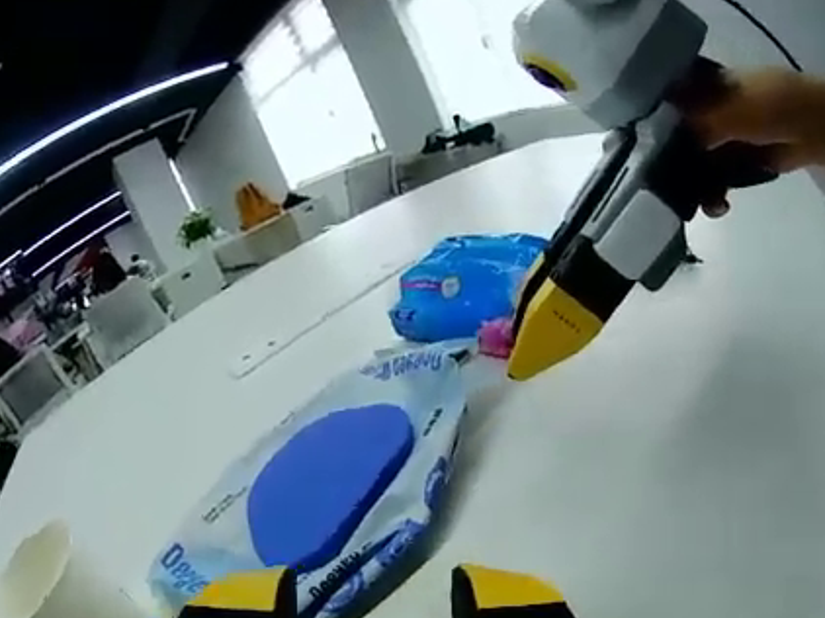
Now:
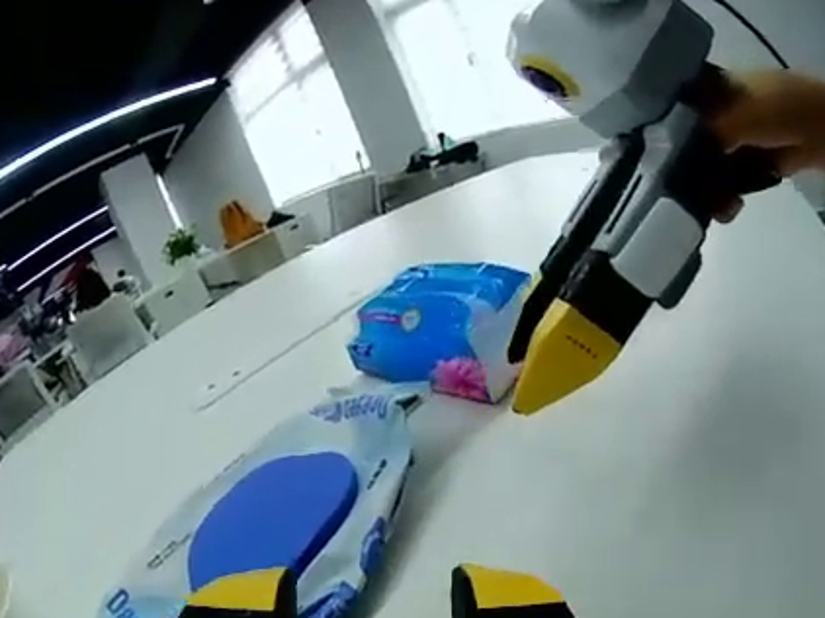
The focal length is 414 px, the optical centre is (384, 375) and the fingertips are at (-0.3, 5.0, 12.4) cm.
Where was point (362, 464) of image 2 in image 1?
[417, 413]
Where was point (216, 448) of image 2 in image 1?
[261, 410]
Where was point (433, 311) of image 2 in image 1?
[472, 278]
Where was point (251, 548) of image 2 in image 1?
[310, 496]
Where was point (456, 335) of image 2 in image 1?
[497, 299]
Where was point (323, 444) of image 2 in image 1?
[375, 398]
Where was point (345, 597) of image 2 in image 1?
[411, 532]
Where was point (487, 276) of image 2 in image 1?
[524, 245]
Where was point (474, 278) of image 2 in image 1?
[511, 247]
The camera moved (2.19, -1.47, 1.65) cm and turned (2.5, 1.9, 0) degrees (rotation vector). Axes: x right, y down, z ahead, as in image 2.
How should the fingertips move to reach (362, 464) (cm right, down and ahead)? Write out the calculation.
Match in image 1: (417, 413)
Lens distortion: small
With the camera's turn undone = (417, 413) rotated by (-2.5, -1.9, 0) degrees = (403, 431)
Shift in x = 403 - 362 = 41 px
Pixels from centre = 403 - 384 = 19 px
Depth = (focal length · move right - pixels from centre · move ahead) / shift = (414 · 2.19 - 19 · 1.65) / 41 = (906.66 - 31.35) / 41 = 875.31 / 41 = 21.3 cm
Right of the camera = (x - centre x) · depth / focal length = (362 - 384) · 21.3 / 414 = -1.1 cm
Down from the camera = (y - centre y) · depth / focal length = (464 - 375) · 21.3 / 414 = 4.6 cm
Offset = (right, down, depth) - fingertips = (-1.1, 4.6, 21.3) - (-0.3, 5.0, 12.4) = (-0.8, -0.4, 8.9) cm
Is that point where the fingertips would close? no
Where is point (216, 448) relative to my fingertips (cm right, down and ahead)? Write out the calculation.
Match in image 1: (261, 410)
Lens distortion: too large to triangulate
Depth ≈ 32.4 cm
Right of the camera ≈ -14.2 cm
Down from the camera ≈ 6.1 cm
Offset = (right, down, depth) - fingertips = (-14.2, 6.1, 32.4) - (-0.3, 5.0, 12.4) = (-13.9, 1.1, 20.0) cm
Is that point where the fingertips would close? no
